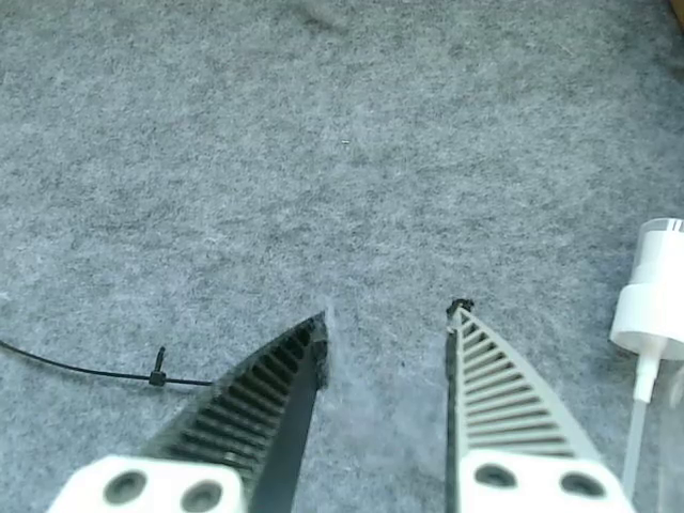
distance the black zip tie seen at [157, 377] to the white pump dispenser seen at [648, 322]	0.161m
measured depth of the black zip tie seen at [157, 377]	0.174m
